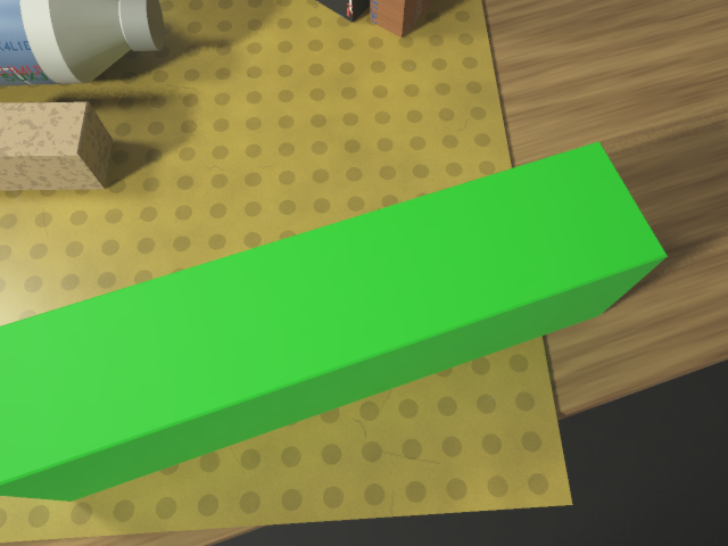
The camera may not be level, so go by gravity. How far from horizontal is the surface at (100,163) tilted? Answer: 90 degrees
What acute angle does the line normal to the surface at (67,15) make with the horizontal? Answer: 41 degrees
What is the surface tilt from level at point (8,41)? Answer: 60 degrees
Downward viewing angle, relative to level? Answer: 67 degrees
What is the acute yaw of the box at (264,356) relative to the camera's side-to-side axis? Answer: 19 degrees
